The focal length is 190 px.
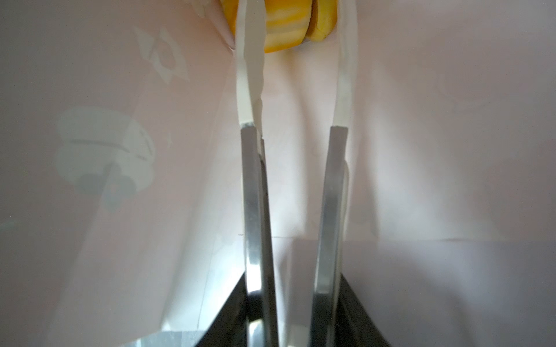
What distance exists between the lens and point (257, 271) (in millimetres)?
77

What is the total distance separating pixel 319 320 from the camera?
0.072 metres

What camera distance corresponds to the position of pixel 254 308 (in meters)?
0.074

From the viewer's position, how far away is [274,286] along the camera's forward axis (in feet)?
0.269

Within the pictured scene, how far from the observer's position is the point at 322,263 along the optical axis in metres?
0.080

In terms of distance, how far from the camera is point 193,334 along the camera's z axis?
165 millimetres

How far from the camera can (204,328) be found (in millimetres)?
164

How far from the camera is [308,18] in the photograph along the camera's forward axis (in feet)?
0.474

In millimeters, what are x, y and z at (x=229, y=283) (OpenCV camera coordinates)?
(-50, 89, 159)

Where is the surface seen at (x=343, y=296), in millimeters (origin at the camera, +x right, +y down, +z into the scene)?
(20, 46, 75)

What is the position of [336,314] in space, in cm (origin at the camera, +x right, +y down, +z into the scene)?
(1.7, 5.2, 7.3)

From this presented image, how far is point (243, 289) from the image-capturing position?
0.078m
